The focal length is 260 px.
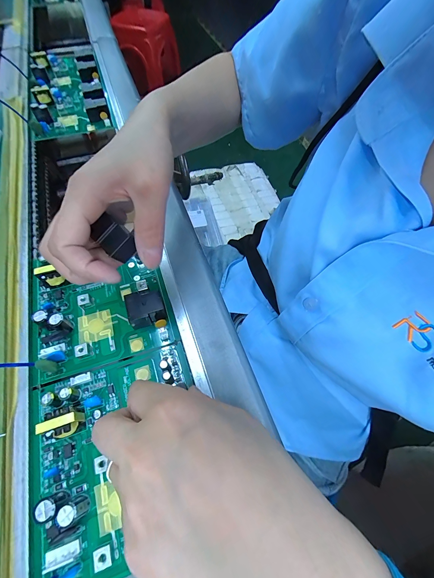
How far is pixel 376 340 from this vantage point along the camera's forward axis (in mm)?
183

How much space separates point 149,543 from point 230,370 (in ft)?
0.387

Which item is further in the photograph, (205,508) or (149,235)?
(149,235)

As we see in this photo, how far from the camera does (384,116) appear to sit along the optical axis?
0.136 m

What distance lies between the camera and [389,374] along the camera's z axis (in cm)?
17.6

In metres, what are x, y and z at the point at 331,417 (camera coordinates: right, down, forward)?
(0.141, 0.157, 0.322)

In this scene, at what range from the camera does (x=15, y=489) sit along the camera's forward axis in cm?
17.2

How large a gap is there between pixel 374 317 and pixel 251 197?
0.904m

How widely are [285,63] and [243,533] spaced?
29.8cm

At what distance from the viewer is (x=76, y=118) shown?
39.5cm

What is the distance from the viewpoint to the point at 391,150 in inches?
5.62

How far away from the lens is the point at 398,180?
146 millimetres

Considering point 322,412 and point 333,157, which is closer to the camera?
point 333,157

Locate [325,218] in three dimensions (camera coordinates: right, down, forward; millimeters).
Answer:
(80, -52, 191)

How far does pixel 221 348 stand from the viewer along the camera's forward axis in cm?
22.0

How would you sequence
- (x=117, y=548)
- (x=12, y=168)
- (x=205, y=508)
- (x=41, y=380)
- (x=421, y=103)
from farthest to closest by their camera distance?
(x=12, y=168)
(x=41, y=380)
(x=117, y=548)
(x=421, y=103)
(x=205, y=508)

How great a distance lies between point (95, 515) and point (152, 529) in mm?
105

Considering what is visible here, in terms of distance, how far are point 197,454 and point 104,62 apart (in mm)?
623

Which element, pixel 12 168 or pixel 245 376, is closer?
pixel 245 376

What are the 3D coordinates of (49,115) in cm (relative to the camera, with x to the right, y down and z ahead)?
(-25.5, -26.6, 38.7)

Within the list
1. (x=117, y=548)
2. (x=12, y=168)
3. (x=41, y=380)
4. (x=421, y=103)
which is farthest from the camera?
(x=12, y=168)

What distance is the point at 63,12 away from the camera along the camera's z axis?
2.493ft

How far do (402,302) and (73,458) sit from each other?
0.252m
